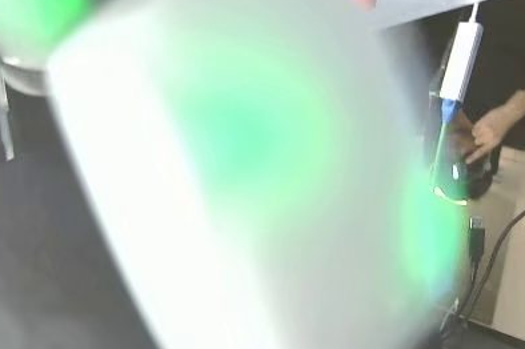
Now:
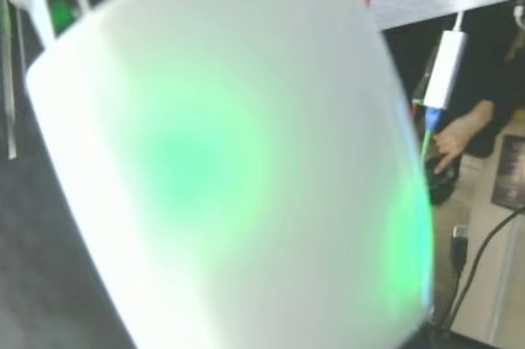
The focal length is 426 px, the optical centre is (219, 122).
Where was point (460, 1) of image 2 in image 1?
out of view
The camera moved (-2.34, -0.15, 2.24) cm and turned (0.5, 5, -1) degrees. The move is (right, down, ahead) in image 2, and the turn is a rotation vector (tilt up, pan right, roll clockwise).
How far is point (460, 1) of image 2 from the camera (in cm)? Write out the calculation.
Same point in image 1: out of view, so can't triangulate
Estimated depth ≈ 41.7 cm
